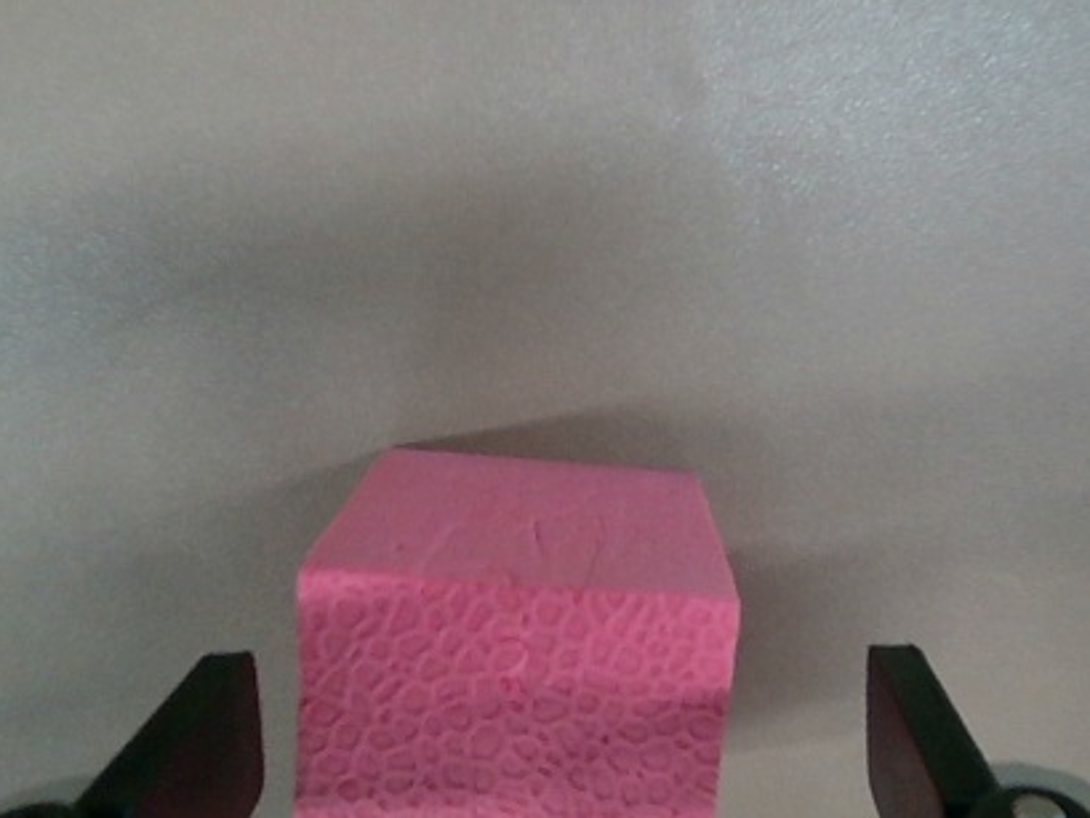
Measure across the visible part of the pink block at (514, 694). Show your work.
Actual span ≈ 5.7 cm
Edges: (301, 686), (727, 702)
Span in the image = √((727 - 301)² + (702 - 686)²) = 426 px
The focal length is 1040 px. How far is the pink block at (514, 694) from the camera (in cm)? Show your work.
Distance = focal length × actual span / span in the image = 1040 × 5.7 / 426 = 13.9 cm
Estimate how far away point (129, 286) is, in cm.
19.0
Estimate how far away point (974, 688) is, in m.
0.203
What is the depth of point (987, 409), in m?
0.197
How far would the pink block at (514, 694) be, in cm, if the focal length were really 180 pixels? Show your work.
Distance = focal length × actual span / span in the image = 180 × 5.7 / 426 = 2.4 cm
